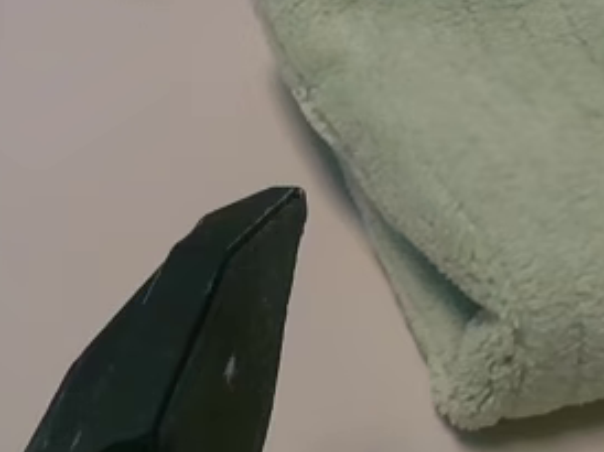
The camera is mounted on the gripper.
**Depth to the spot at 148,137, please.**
23.1 cm.

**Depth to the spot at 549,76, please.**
21.2 cm.

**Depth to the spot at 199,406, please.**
9.0 cm.

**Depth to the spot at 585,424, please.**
18.3 cm.

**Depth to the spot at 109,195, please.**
21.7 cm.

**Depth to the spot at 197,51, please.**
25.6 cm.

